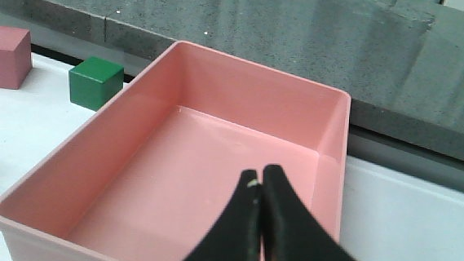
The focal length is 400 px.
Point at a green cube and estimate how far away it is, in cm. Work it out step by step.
Location: (95, 79)
Edge pixels: (86, 107), (102, 59)
Apparent size = sqrt((102 - 86)^2 + (107 - 59)^2) = 51 px
Actual size: about 6.5 cm
Depth = focal length * actual size / apparent size = 400 * 6.5 / 51 = 51.0 cm
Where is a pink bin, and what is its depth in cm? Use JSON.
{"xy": [122, 200], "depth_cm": 41.3}
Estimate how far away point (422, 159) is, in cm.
54.3
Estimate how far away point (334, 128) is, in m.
0.506
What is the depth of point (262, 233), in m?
0.092
